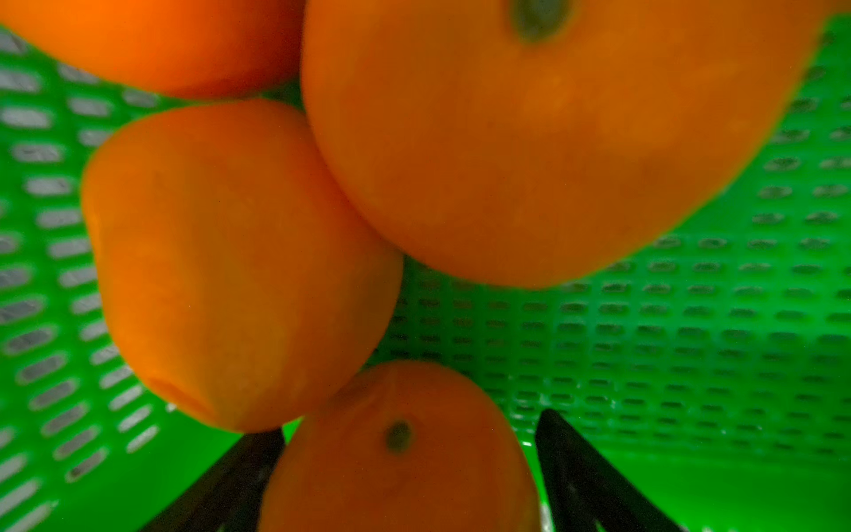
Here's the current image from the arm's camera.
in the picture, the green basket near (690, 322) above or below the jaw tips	Above
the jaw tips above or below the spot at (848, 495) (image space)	Above
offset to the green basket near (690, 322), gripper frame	Right by 84 millimetres, up by 32 millimetres and forward by 11 millimetres
